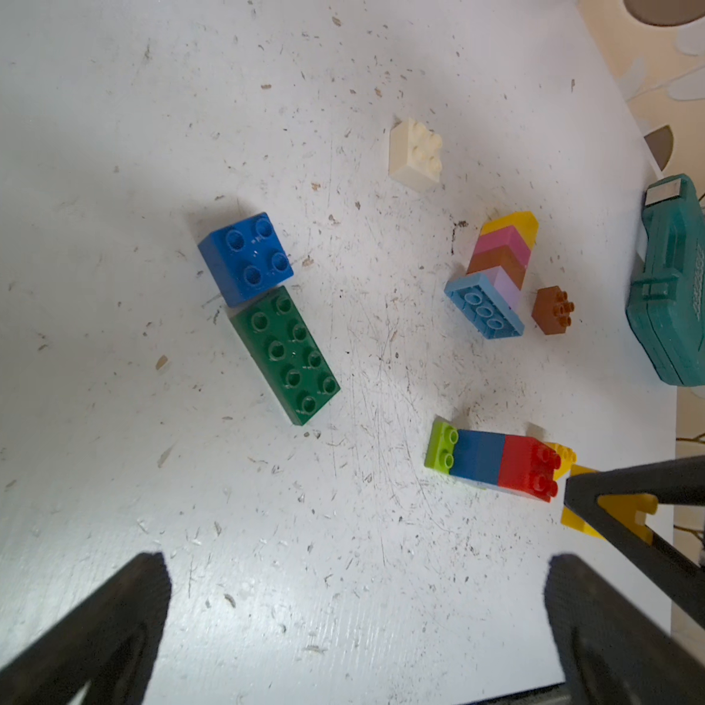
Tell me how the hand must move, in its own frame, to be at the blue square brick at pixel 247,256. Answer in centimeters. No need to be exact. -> Left by 5 cm, up by 4 cm, forward by 12 cm
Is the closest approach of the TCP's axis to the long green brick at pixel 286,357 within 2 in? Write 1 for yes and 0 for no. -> 1
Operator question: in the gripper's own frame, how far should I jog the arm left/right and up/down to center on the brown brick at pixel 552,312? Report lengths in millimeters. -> Right by 183 mm, down by 46 mm
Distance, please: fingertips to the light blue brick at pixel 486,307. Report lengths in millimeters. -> About 236 mm
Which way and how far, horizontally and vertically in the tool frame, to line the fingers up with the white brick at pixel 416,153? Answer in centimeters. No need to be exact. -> Right by 4 cm, up by 8 cm
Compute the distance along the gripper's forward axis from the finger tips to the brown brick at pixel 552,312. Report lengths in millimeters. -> About 281 mm
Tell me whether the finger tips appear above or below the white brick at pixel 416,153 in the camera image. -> Below
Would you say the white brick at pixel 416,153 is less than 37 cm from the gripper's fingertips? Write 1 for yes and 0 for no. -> 1
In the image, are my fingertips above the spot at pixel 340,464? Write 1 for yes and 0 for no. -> 0
